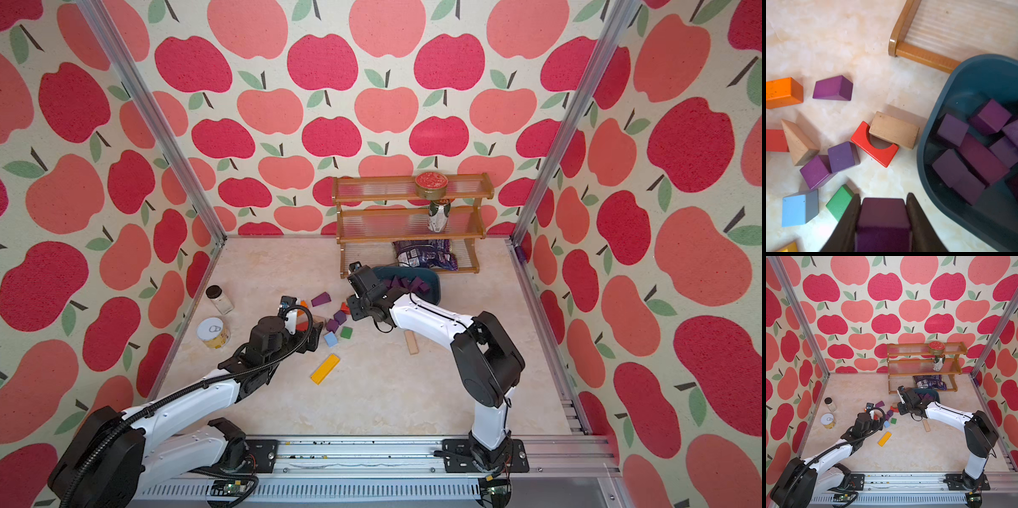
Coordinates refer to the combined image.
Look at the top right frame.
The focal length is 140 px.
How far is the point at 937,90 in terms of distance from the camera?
0.732 feet

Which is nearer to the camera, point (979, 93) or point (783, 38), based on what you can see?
point (979, 93)

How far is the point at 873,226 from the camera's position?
6.8cm

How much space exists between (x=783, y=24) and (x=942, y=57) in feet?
0.969

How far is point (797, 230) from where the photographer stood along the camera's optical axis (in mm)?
183

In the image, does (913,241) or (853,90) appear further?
(853,90)

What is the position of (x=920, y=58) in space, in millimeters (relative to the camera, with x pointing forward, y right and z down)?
(205, 40, -92)

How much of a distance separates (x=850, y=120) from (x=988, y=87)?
7.61 inches

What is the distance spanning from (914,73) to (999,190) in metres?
0.188

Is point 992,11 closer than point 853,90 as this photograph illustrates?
No

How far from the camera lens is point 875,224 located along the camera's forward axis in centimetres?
6.9

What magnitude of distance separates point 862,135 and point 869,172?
53mm

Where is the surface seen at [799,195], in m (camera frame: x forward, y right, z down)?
(0.164, -0.112, 0.078)

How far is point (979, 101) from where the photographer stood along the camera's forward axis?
21.4 centimetres

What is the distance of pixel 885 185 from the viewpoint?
19.5 centimetres

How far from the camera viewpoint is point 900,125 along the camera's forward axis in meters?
0.182

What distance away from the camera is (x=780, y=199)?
0.190 metres
